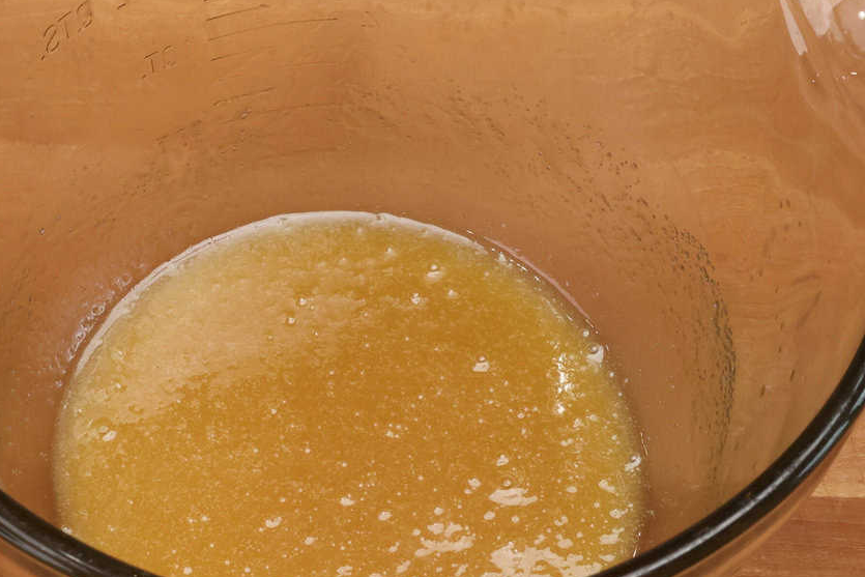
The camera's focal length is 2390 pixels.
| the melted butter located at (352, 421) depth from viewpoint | 0.53 meters. |
